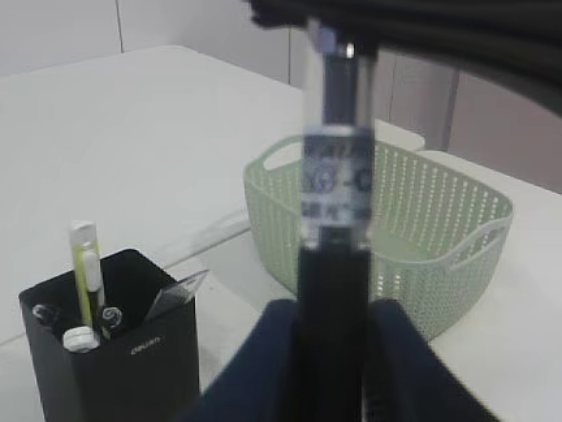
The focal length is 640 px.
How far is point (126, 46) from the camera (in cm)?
111.0
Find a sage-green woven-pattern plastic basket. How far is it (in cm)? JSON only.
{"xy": [440, 225], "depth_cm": 57.1}
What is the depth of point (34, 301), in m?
0.368
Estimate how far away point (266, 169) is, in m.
0.569
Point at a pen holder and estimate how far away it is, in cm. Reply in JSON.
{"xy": [109, 397], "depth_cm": 35.0}
